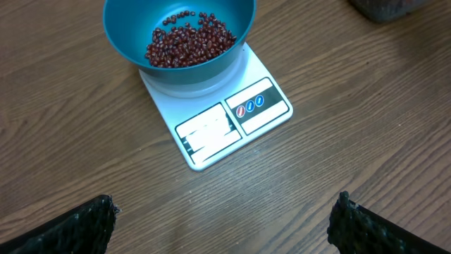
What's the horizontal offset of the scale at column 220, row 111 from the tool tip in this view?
That's 8 mm to the left.
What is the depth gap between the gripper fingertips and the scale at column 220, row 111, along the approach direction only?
202 mm from the fingertips.
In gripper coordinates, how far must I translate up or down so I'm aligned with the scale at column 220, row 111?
You'd move 39 mm down.
